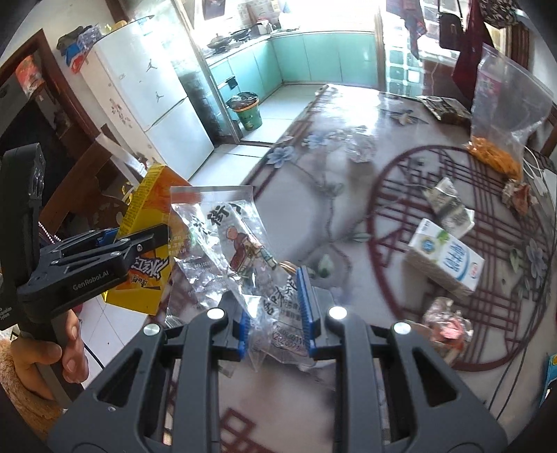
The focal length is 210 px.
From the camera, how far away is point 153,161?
1.582 metres

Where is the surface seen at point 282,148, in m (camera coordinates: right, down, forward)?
(0.012, -0.150, 0.441)

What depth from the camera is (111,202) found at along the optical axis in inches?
21.41

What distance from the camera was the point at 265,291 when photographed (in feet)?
0.341

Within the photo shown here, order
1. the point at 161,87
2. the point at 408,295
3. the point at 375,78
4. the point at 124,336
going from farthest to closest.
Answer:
the point at 375,78, the point at 161,87, the point at 124,336, the point at 408,295

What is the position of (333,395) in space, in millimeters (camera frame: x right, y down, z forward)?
(64, 203, 177)

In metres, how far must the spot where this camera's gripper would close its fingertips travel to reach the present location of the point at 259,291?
0.028

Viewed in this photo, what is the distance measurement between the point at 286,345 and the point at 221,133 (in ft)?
6.772

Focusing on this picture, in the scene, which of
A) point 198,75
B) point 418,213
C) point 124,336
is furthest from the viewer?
point 198,75

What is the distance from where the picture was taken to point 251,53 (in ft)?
6.051

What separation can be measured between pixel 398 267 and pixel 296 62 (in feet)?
9.221

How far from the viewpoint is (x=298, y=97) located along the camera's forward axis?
7.197 feet

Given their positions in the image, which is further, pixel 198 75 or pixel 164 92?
pixel 198 75

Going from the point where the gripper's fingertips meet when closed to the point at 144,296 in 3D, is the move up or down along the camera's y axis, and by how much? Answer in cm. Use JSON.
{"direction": "down", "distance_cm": 3.2}

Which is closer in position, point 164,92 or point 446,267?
point 446,267

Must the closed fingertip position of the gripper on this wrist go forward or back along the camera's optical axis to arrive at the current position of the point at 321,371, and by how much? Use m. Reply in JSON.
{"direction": "forward", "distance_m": 0.070}

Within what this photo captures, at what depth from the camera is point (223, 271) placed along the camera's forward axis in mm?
105

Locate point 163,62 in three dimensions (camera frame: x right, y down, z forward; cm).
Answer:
(-84.7, -116.0, 110.9)

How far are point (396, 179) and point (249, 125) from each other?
73.20 inches

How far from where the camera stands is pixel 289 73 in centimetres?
236.0

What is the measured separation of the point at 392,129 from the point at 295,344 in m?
0.479

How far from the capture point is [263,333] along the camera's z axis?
91 mm

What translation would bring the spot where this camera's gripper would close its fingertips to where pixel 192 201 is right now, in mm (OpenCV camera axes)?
(-57, -47, 3)

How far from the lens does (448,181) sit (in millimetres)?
242

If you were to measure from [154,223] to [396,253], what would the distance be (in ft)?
0.939

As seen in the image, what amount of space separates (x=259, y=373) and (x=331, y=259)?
178 mm

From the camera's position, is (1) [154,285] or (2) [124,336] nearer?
(1) [154,285]
